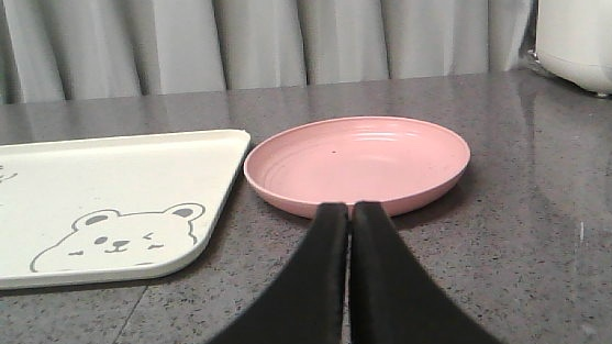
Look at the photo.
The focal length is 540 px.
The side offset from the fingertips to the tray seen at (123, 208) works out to 19.0 centimetres to the left.
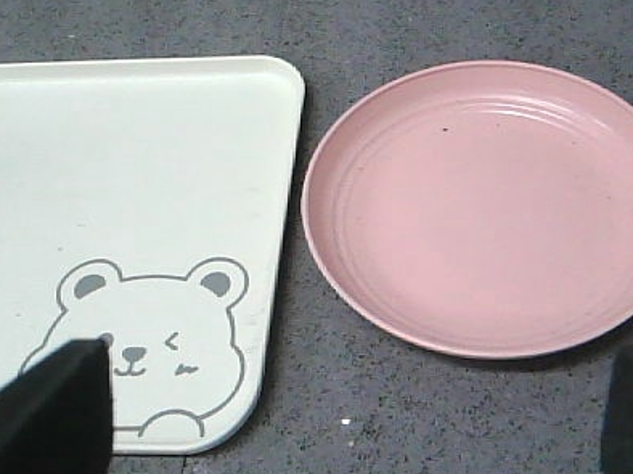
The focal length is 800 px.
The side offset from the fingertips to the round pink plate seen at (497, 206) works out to 7.7 centimetres to the right.
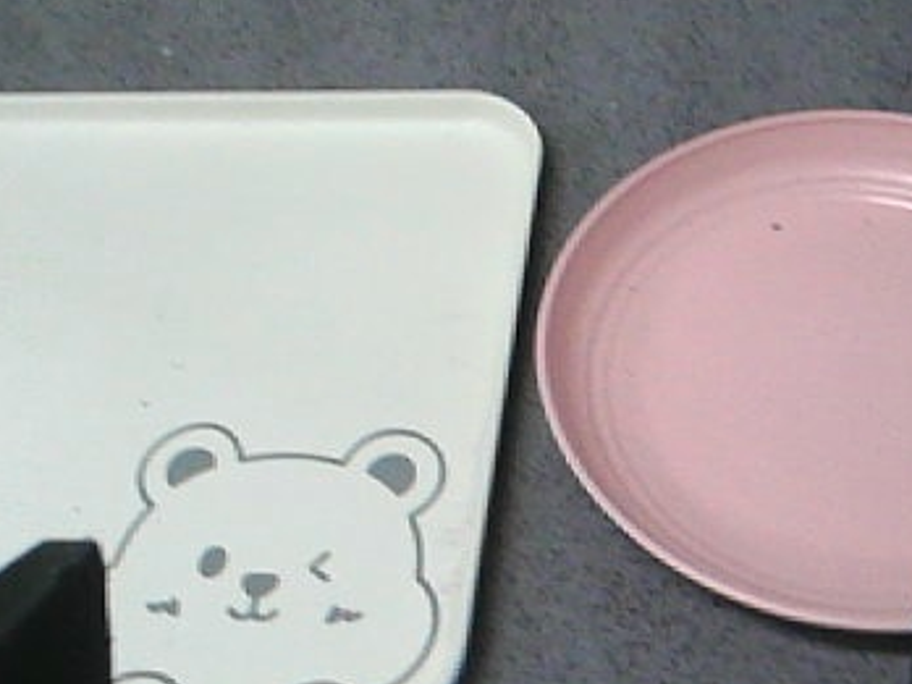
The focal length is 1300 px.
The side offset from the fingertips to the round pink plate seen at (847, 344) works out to 11.2 centimetres to the right.
